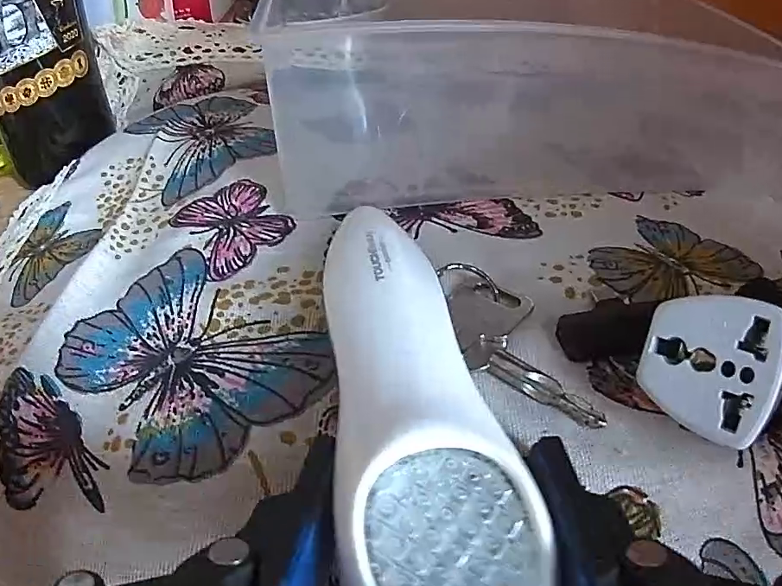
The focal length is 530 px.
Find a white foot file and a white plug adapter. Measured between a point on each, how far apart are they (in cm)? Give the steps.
White foot file: at (446, 534), depth ≈ 8.7 cm
White plug adapter: at (715, 358), depth ≈ 11.6 cm
Gap in the image plane ≈ 7.1 cm
Depth gap = 11.6 - 8.7 = 2.9 cm
Straight-line distance = √(gap in the image plane² + depth gap²) = √(7.1² + 2.9²) = 7.7 cm
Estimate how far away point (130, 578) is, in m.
0.095
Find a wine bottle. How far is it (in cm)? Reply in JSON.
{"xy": [23, 38], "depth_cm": 17.3}
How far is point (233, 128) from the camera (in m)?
0.239
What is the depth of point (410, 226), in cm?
19.3
